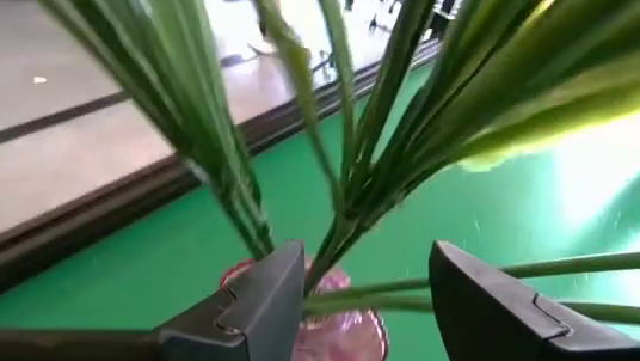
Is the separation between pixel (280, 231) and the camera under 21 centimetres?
no
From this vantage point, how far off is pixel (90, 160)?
145.5 centimetres
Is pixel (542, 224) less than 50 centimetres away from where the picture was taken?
yes
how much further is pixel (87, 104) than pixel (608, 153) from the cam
125.9 centimetres
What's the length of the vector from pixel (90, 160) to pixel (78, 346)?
165.1 centimetres
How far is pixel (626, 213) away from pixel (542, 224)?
10.5 centimetres
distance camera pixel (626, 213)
35.3 centimetres
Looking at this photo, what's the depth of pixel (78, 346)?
3.5 centimetres
